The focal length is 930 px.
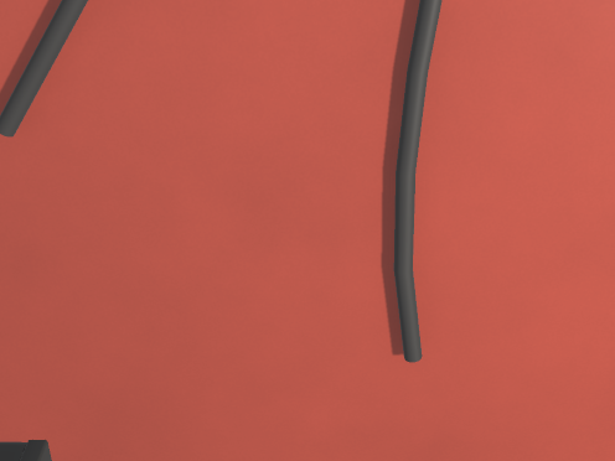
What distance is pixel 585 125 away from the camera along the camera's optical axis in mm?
255

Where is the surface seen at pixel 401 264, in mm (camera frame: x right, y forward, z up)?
(28, 272, -10)

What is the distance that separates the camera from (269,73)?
25.1 centimetres

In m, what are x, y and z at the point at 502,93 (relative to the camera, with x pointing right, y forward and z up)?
(0.053, 0.251, 0.037)

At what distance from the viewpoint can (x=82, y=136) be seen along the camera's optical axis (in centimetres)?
26.1

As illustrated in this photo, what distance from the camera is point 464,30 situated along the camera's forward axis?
0.24m

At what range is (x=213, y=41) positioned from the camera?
0.25 metres

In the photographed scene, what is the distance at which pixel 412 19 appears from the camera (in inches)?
9.53

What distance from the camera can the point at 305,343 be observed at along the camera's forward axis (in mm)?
294

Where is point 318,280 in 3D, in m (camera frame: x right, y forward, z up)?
(0.003, 0.282, -0.015)

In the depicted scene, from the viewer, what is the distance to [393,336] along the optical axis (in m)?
0.29

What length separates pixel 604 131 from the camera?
25.6 cm

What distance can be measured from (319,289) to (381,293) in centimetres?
1.9
